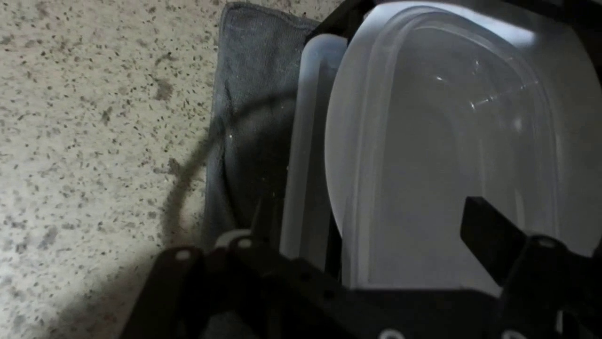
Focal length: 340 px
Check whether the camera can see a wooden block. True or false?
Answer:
false
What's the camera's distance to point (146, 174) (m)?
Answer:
0.264 m
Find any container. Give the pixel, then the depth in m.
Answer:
(451, 141), 0.272 m
